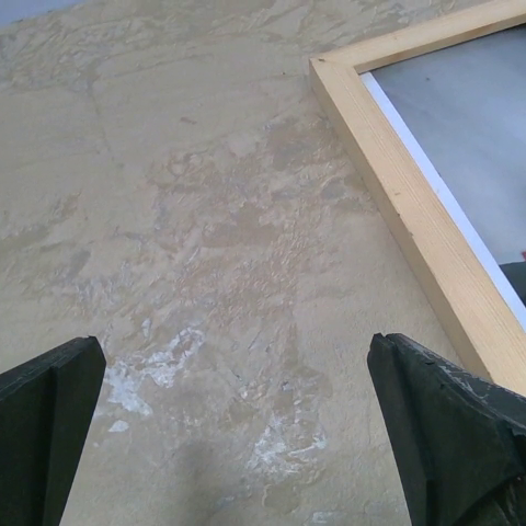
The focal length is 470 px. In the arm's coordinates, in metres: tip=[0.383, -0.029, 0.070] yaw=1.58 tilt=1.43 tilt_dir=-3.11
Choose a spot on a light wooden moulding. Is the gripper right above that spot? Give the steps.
Light wooden moulding: pixel (496, 351)
Going straight down, the gripper lands at: (267, 403)
Offset right in the image ≈ 0.090 m
Offset up in the image ≈ 0.010 m
Image right, in the arm's axes = (cos(yaw), sin(yaw)) = (cos(1.58), sin(1.58)) = (-0.009, 1.000)
Image up, in the arm's axes = (-sin(yaw), cos(yaw)) = (-1.000, -0.009)
Move = offset right × image right + offset up × image up = 0.090 × (-0.009, 1.000) + 0.010 × (-1.000, -0.009) = (-0.011, 0.090) m
Target = tip + move = (0.383, -0.029) + (-0.011, 0.090) = (0.372, 0.061) m
Distance to move = √((-0.011)² + 0.090²) = 0.091 m
Lined up (within 0.02 m)? 0.091 ≥ 0.02, so no
